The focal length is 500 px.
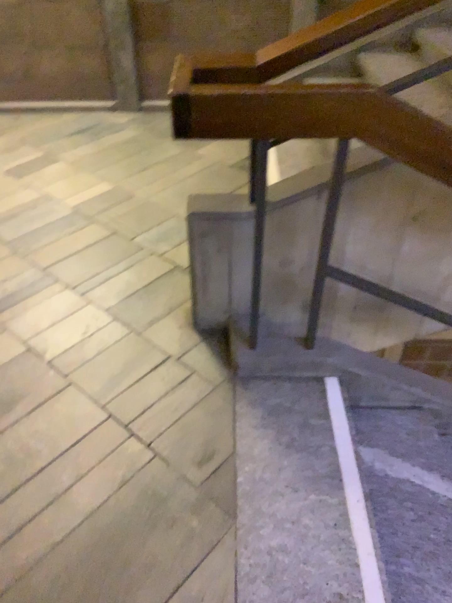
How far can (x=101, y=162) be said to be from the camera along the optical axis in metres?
3.07

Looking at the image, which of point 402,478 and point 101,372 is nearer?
point 402,478

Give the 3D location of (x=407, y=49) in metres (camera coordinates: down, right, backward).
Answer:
(-1.50, 1.11, -3.08)

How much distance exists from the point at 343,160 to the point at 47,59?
2.78m

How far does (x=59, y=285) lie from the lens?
213cm

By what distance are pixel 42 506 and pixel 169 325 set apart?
78 centimetres

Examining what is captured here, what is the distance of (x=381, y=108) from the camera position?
47.1 inches

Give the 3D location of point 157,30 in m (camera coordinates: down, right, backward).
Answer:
(-1.76, -0.45, -3.35)

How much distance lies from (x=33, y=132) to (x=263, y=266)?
8.31 ft

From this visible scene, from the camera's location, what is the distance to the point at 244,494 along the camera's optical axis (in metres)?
1.39

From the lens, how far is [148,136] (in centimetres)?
337

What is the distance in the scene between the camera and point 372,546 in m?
1.41

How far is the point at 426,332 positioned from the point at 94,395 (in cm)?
123

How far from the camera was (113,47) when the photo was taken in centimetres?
339

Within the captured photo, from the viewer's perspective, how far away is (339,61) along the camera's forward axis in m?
3.23

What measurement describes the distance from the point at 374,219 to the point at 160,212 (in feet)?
4.28

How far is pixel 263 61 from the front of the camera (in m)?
1.31

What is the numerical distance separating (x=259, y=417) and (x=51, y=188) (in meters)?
1.91

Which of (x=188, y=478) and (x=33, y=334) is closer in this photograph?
(x=188, y=478)

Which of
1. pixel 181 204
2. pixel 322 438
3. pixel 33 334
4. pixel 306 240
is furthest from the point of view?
pixel 181 204

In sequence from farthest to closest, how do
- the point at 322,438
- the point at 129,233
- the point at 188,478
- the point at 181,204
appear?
the point at 181,204, the point at 129,233, the point at 322,438, the point at 188,478

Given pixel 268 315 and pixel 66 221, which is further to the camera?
pixel 66 221

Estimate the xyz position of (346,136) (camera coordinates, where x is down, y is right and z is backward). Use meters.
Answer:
(-0.40, 0.31, -1.27)
